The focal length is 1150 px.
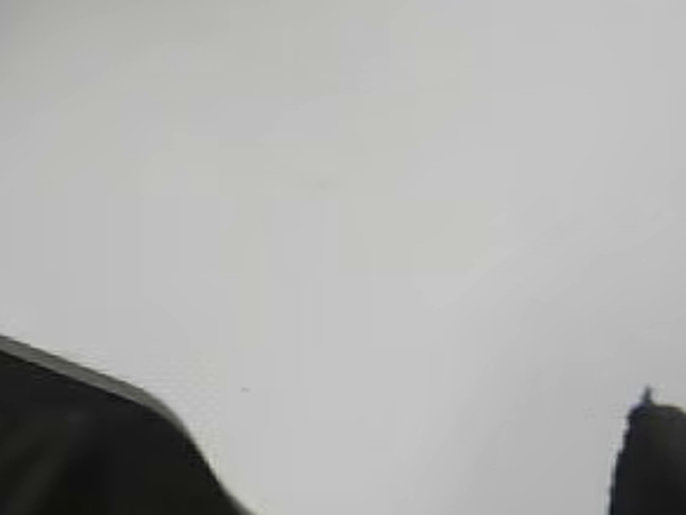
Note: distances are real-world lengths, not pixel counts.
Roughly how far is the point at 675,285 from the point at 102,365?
0.17 meters

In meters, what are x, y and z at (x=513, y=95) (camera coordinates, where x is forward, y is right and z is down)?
(0.382, 0.057, -0.054)

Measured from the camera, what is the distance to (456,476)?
1.044 ft

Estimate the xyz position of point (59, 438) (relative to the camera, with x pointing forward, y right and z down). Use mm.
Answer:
(110, -27, 17)

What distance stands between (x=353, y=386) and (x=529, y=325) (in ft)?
0.18

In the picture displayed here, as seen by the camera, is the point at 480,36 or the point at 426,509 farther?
the point at 480,36

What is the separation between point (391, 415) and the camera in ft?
1.09

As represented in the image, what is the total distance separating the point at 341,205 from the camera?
37.2 cm

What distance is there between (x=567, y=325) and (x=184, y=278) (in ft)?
0.40

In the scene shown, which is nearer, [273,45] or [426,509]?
[426,509]

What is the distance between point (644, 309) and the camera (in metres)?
0.33

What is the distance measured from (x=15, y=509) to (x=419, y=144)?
11.55 inches

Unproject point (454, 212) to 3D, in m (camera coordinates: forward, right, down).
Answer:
(0.363, 0.035, -0.014)

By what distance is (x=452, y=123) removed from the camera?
0.38 metres

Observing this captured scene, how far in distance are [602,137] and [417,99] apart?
0.208 feet

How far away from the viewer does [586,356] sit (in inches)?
12.98

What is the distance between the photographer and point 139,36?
0.42 meters

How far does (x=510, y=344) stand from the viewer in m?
0.34

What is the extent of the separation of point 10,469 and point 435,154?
0.929 ft

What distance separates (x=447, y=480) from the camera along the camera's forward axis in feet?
1.04
